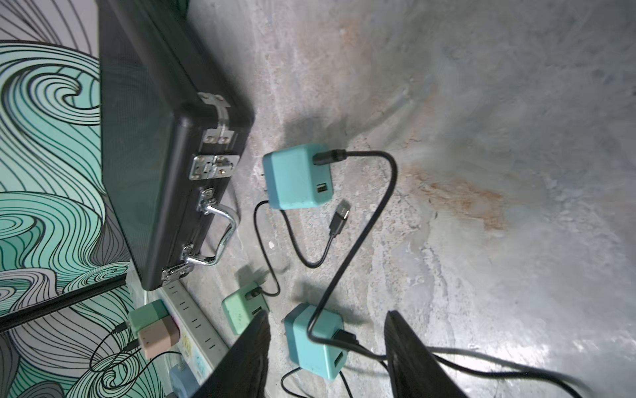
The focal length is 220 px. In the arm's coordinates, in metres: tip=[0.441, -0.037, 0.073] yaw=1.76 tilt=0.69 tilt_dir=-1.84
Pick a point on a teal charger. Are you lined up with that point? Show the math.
Teal charger: pixel (316, 348)
Spot straight below the gripper: (388, 260)
Error right in the image ≈ -0.043 m
Error up in the image ≈ -0.070 m
Image right, in the arm's axes = (cos(yaw), sin(yaw)) = (cos(1.76), sin(1.76)) = (-0.188, 0.982)
Image up, in the arm's axes = (-sin(yaw), cos(yaw)) = (-0.982, -0.188)
Move = error right * image right + error up * image up = -0.043 * (-0.188, 0.982) + (-0.070) * (-0.982, -0.188) = (0.077, -0.029) m
New position = tip + move = (0.441, -0.037) + (0.077, -0.029) = (0.518, -0.066) m
Length of the move = sqrt(0.077^2 + (-0.029)^2) = 0.082 m
Lined up (within 0.02 m)? 0.082 >= 0.02, so no
